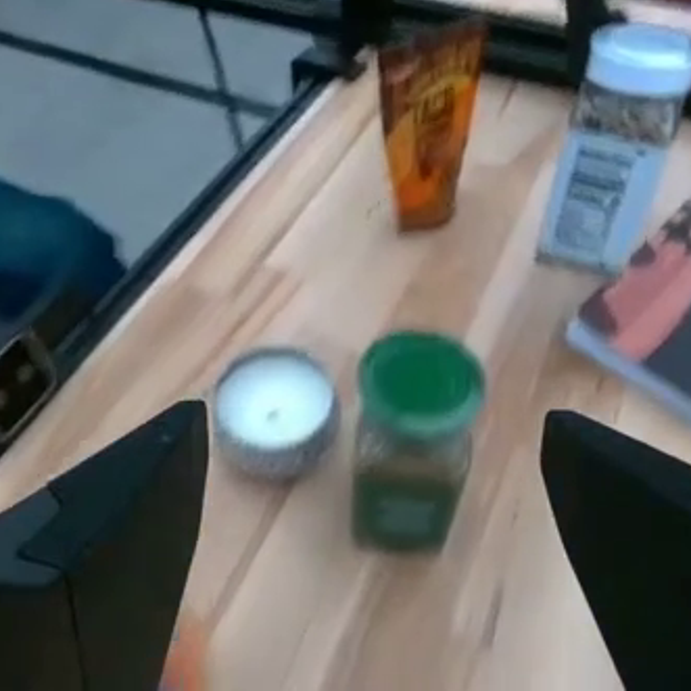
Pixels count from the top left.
### Which side of the frame, right or left, would you cut away to lose the white-lidded jar at pixel column 644, row 63 while keeping the bagel-seasoning jar at pixel column 422, row 376?
Right

### For someone behind the camera facing the same way, is the white-lidded jar at pixel column 644, row 63 on their right-hand side?
Yes

